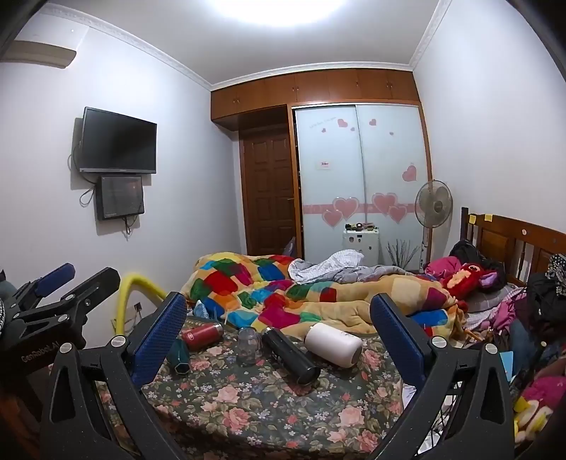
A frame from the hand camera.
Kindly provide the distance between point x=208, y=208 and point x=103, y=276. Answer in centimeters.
Roughly 249 cm.
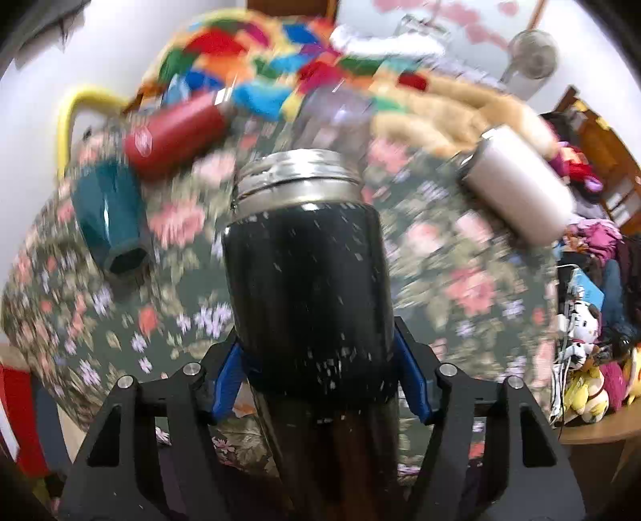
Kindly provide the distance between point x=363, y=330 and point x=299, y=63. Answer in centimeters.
Roughly 71 cm.
